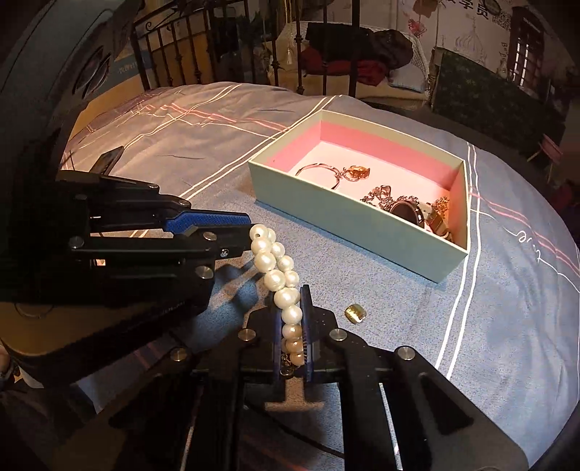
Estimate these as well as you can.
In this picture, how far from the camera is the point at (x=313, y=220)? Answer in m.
0.202 metres.
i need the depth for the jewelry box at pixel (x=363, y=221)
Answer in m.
0.168 metres.
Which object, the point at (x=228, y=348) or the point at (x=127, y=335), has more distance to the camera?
The point at (x=228, y=348).
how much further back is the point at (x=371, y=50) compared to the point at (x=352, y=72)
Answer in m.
0.323 metres.
